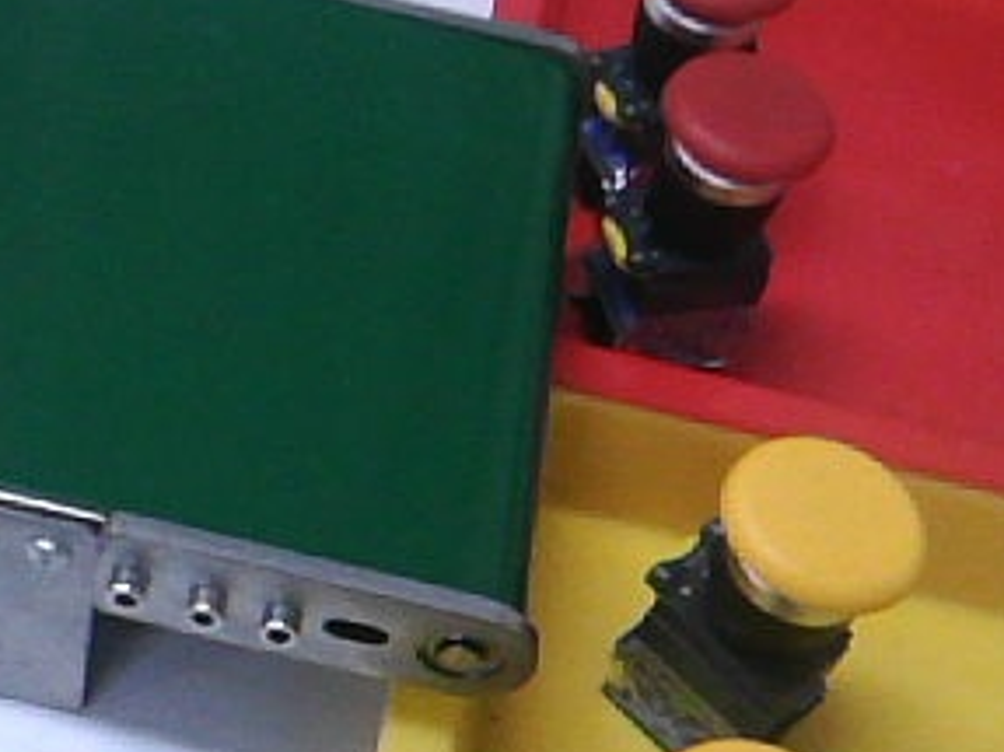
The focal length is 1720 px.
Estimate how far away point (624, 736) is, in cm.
37.3
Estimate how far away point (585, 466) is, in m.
0.398
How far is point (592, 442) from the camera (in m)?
0.394
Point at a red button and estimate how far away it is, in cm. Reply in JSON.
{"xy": [743, 113], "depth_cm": 37.7}
